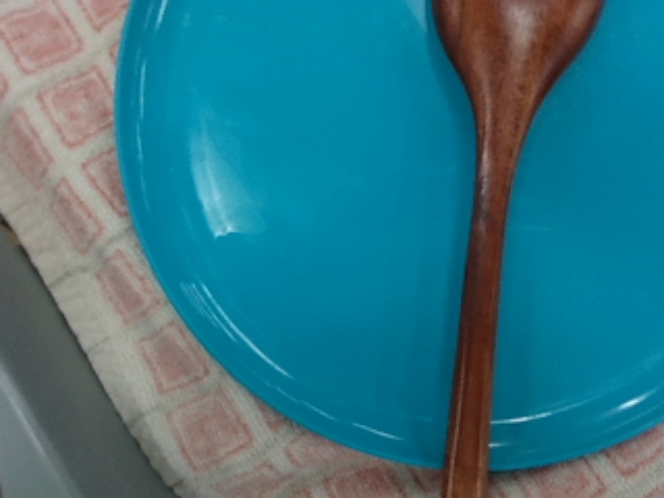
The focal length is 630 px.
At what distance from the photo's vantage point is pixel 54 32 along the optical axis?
16.9 centimetres

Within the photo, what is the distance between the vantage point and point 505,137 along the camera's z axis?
0.485 ft

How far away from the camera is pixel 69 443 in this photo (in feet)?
0.481

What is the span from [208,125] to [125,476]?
9.0cm

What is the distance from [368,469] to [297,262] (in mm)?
59

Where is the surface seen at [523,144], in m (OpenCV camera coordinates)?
(0.046, -0.026, 0.161)

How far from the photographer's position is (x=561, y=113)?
16.1cm

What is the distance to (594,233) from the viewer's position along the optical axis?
16.1cm

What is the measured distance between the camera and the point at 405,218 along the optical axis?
0.162m

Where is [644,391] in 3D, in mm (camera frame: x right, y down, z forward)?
(75, 36, 158)

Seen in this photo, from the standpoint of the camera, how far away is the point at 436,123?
0.161m

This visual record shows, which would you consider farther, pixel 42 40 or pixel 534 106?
pixel 42 40

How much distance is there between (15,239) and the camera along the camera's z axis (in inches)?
6.79

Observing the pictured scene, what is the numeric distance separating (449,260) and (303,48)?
0.215 ft

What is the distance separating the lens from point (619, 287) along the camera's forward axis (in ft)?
0.526

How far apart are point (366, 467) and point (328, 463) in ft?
0.034

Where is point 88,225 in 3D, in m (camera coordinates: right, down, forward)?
(-0.066, -0.006, 0.166)

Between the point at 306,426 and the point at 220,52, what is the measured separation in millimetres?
97

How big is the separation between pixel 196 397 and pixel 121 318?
0.094ft
